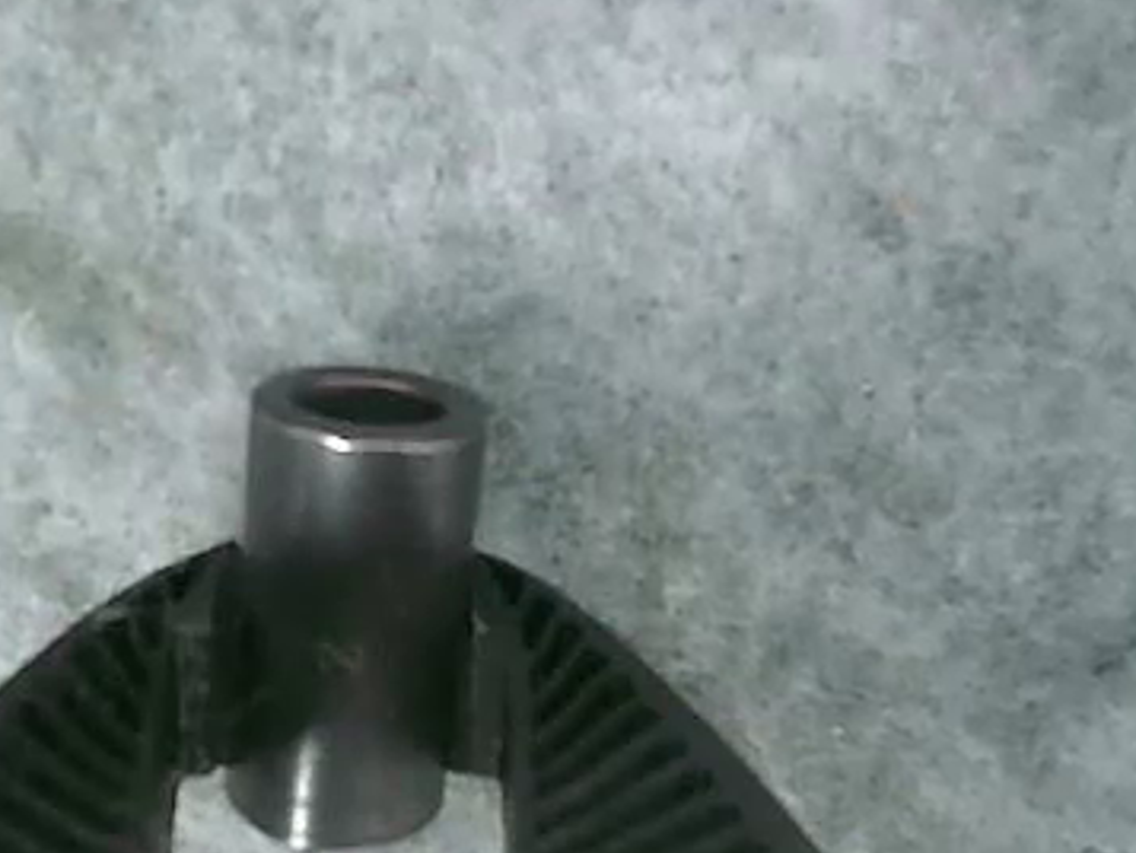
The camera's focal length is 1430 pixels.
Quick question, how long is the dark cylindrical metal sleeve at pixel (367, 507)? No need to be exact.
4 cm.

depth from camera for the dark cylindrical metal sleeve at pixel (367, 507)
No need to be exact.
11 cm.

